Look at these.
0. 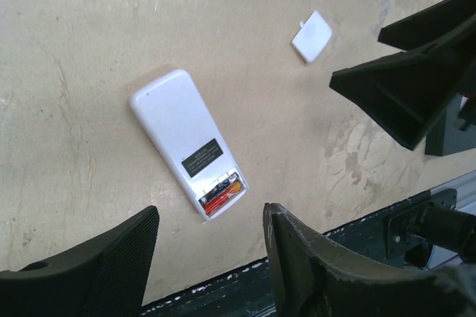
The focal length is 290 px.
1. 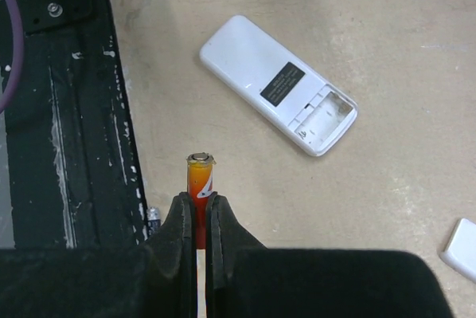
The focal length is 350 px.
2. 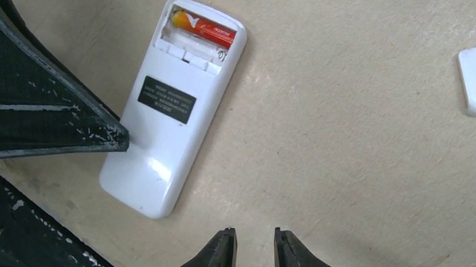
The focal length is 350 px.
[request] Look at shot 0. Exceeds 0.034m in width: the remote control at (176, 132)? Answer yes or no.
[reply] Yes.
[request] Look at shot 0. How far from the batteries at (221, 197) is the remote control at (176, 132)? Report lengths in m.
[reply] Somewhere around 0.08m.
